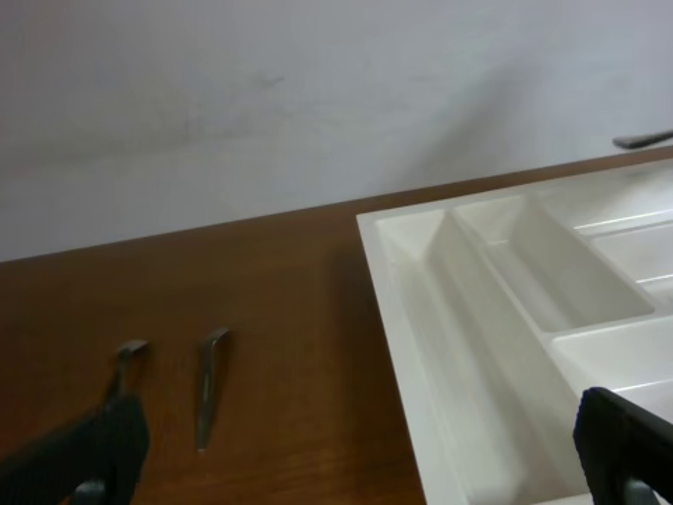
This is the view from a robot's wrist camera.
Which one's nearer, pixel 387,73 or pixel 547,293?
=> pixel 547,293
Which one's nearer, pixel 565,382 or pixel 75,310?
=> pixel 565,382
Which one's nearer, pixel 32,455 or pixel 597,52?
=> pixel 32,455
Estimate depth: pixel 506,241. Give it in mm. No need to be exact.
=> 453 mm
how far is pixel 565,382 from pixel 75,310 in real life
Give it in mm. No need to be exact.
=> 464 mm
